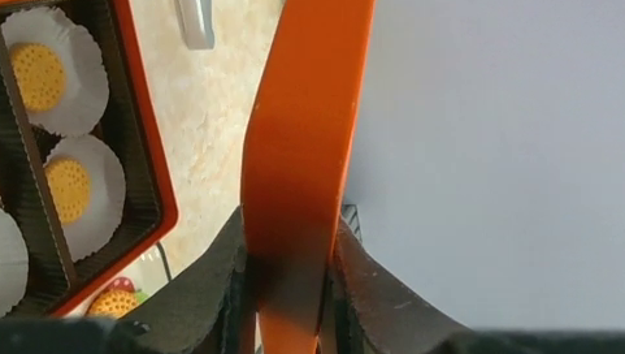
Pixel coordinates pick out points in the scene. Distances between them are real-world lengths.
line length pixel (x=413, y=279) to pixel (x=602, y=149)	0.407 meters
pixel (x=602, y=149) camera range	0.828 meters
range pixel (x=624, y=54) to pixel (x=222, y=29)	0.538 meters
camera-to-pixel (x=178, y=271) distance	0.551 meters
